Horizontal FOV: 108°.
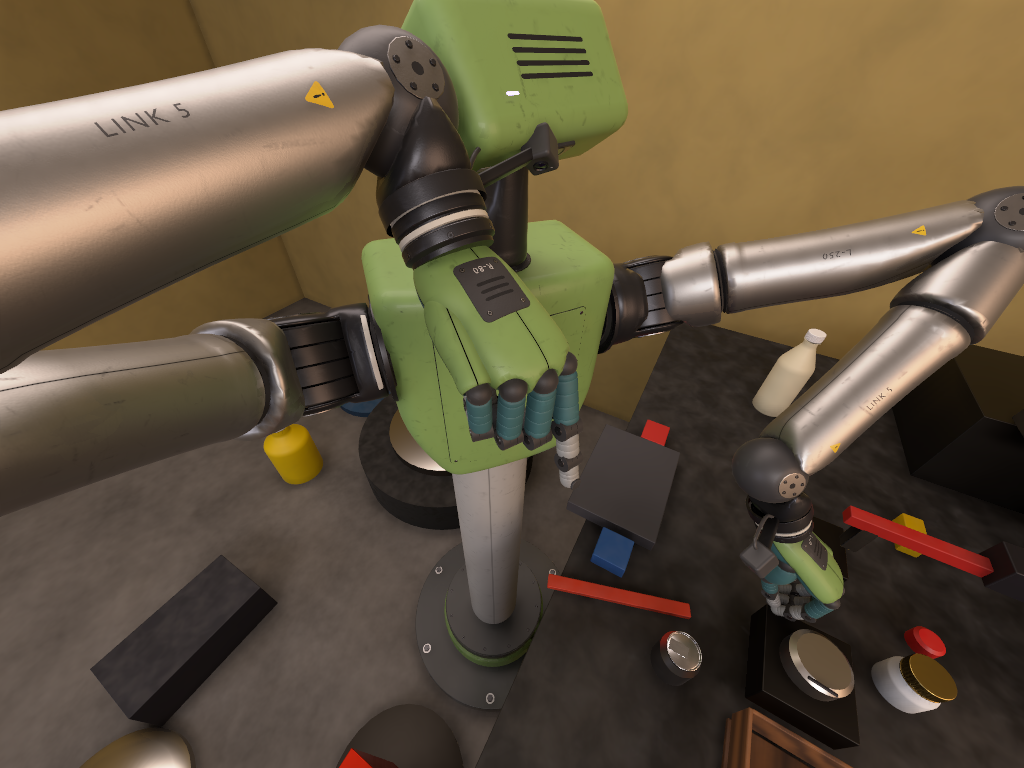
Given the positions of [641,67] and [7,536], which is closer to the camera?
[641,67]

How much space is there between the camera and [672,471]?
74.1 cm

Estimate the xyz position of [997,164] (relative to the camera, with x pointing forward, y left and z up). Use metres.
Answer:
(0.940, -1.214, 0.549)

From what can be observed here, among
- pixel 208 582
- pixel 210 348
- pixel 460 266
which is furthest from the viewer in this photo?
pixel 208 582

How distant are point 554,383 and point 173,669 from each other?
156.0 cm

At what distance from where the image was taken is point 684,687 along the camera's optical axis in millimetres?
514

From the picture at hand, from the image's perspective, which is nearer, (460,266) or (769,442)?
(460,266)

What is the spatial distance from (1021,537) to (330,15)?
2.616 m

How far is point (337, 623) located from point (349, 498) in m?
0.498

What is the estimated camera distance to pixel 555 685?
1.683ft

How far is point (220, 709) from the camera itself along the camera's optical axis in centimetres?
113.6

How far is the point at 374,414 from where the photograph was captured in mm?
1802

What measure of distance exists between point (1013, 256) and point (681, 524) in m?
0.531

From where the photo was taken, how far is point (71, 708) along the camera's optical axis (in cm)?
113.1

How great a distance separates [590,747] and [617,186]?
1.534 metres

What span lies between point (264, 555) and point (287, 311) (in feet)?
6.336

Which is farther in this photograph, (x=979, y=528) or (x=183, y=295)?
(x=183, y=295)

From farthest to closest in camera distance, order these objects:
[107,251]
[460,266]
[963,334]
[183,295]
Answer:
[183,295] → [963,334] → [460,266] → [107,251]

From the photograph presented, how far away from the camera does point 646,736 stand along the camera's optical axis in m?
0.477

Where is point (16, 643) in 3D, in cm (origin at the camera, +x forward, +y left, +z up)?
(124.8, 164.5, -86.2)

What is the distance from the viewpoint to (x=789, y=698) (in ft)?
1.472

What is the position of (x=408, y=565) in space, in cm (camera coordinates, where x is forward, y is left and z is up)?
(145.9, 40.2, -70.5)

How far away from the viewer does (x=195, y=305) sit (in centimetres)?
233.3
